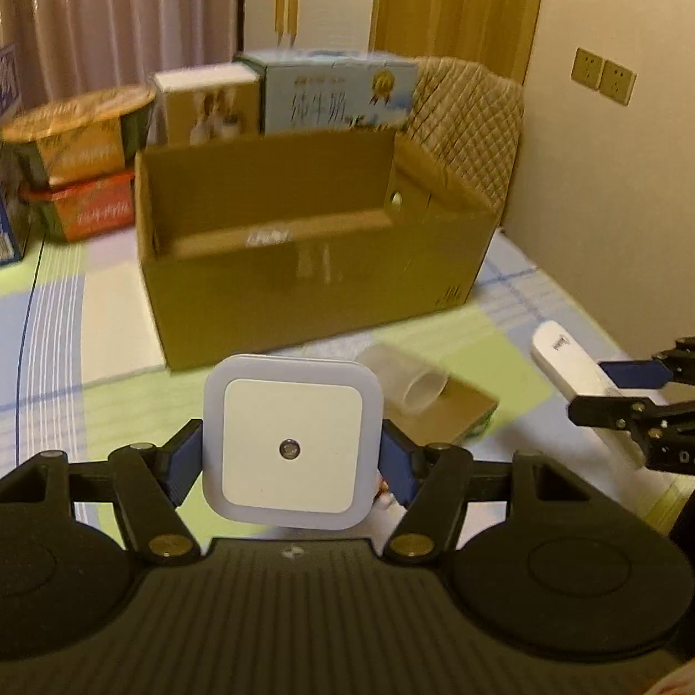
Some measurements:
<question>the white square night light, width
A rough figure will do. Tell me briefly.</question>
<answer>Looks like 6 centimeters.</answer>
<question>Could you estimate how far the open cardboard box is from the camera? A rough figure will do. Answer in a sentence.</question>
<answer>That's 35 centimeters.</answer>
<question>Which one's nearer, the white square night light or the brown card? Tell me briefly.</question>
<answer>Should be the white square night light.</answer>
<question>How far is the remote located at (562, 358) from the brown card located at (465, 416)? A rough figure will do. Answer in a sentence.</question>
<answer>The distance is about 11 centimeters.</answer>
